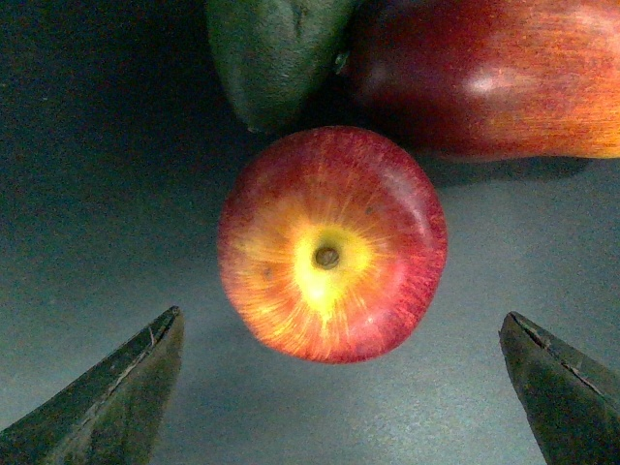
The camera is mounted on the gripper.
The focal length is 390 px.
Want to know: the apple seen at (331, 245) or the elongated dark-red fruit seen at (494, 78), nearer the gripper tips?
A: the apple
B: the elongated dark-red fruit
A
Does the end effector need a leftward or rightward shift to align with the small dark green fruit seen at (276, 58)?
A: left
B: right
A
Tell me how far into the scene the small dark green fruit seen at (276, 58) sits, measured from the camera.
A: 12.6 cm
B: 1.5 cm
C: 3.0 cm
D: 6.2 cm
A
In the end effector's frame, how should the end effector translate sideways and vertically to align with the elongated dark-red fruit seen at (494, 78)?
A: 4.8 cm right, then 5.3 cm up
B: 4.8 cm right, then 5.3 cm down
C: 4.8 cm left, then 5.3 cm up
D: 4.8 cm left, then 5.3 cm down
A
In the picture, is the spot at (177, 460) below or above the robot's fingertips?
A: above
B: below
B
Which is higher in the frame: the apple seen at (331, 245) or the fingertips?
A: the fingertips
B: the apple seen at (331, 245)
B
